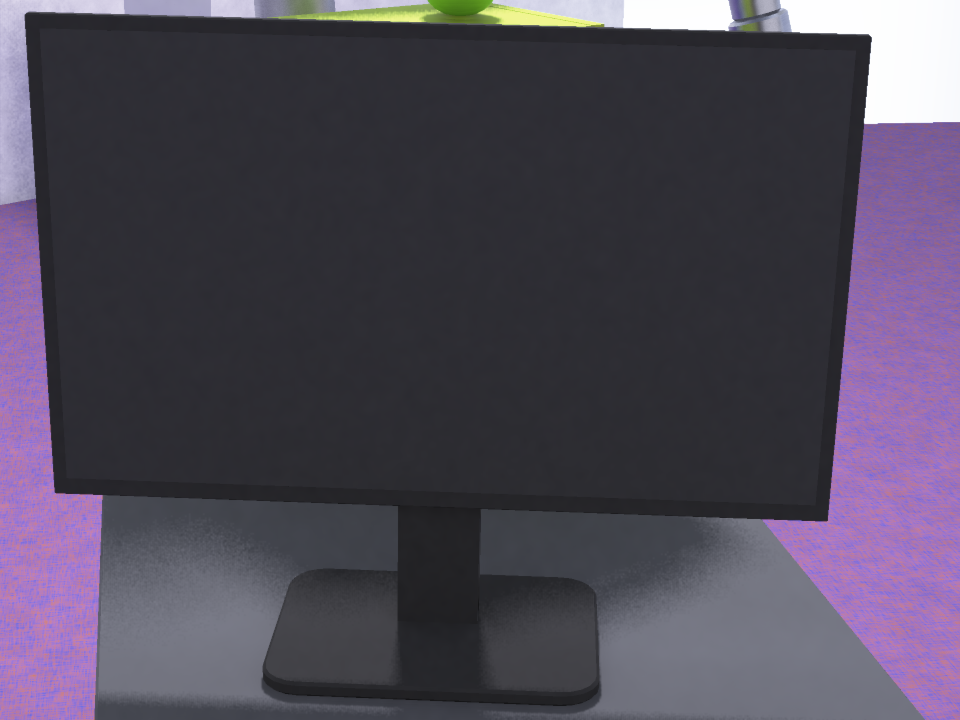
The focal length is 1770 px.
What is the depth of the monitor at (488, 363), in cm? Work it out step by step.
Actual size ≈ 51.3 cm
Edges: (46, 352), (840, 373)
Apparent size = √((840 − 46)² + (373 − 352)²) = 794 px
Distance from the camera = focal length × actual size / apparent size = 1770 × 51.3 / 794 = 114.4 cm
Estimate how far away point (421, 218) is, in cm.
110.9
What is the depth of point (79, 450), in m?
1.17
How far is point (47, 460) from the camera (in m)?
3.34
